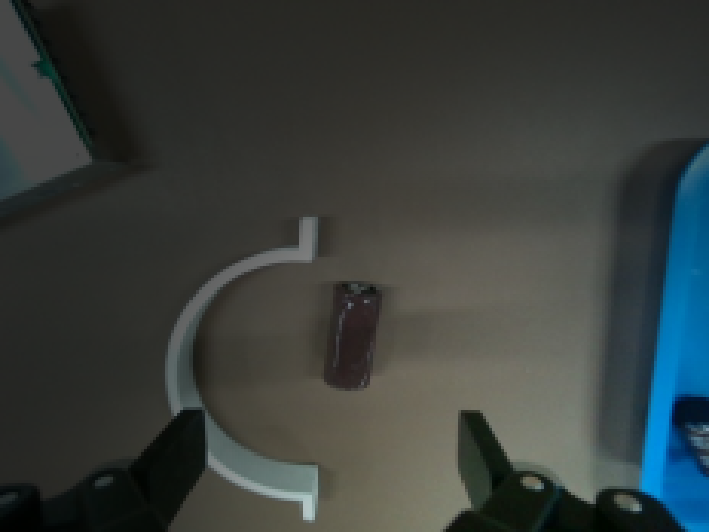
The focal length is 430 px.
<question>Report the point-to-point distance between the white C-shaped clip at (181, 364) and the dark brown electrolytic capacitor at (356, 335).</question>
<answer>11.2 cm.</answer>
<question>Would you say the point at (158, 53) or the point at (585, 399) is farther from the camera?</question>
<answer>The point at (585, 399).</answer>
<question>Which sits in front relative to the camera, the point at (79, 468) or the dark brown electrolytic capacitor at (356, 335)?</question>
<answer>The dark brown electrolytic capacitor at (356, 335).</answer>
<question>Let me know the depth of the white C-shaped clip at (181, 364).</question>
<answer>26.6 cm.</answer>
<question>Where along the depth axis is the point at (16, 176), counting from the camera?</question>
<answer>22.0 cm.</answer>
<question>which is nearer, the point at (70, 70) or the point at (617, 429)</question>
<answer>The point at (70, 70).</answer>
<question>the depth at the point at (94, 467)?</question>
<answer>29.7 cm.</answer>
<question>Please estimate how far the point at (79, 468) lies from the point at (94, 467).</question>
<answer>1.1 cm.</answer>
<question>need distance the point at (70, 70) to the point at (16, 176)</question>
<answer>7.2 cm.</answer>
